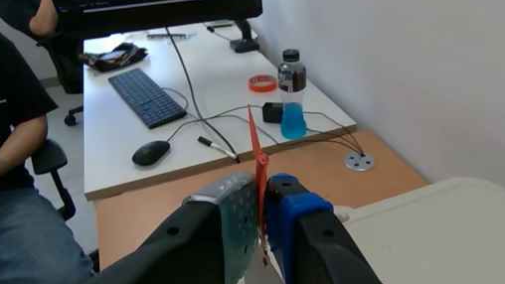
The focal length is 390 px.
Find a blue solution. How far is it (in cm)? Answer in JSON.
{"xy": [292, 122], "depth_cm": 102.7}
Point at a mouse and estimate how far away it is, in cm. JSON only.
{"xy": [147, 156], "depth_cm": 95.0}
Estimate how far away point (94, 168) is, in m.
0.946
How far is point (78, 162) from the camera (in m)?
2.183
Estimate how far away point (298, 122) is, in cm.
103.1
